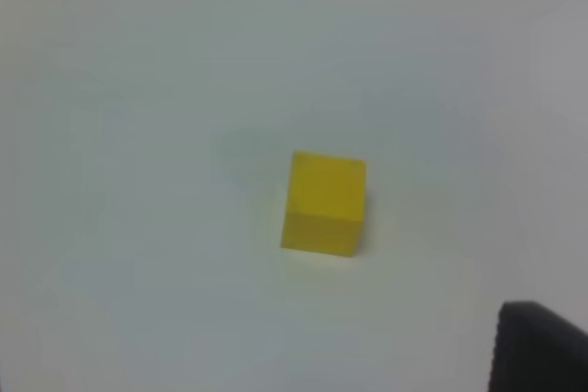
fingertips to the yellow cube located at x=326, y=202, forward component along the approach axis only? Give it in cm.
24.2
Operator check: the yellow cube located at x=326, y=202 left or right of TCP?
right
